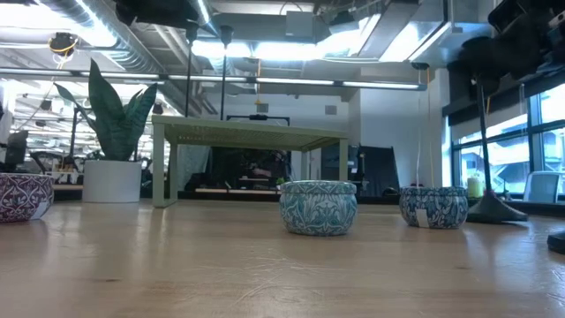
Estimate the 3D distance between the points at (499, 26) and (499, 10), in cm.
2.2
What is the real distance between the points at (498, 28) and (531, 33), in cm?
9.0
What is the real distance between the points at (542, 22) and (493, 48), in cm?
7.1
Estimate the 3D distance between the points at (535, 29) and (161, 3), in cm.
46.3
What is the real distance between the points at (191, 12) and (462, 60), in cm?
37.3
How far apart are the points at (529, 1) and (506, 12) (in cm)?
2.8
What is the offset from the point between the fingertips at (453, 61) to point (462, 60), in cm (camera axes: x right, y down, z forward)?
0.3, 0.4, -1.4
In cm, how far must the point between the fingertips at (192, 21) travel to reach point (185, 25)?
2.2
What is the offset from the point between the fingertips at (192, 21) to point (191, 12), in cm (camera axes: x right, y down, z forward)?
0.6, 0.1, -2.9
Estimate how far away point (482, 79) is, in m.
0.398
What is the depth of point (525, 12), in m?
0.372
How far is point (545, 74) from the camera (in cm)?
39.9
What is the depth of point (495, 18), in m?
0.412
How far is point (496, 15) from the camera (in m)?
0.408
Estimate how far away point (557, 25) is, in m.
0.321
